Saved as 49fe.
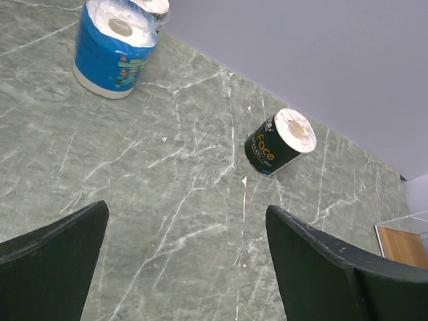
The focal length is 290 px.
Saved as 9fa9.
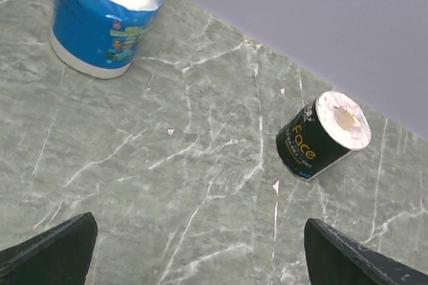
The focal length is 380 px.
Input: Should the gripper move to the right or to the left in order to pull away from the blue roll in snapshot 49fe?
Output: right
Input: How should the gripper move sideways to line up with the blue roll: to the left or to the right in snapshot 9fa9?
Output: left
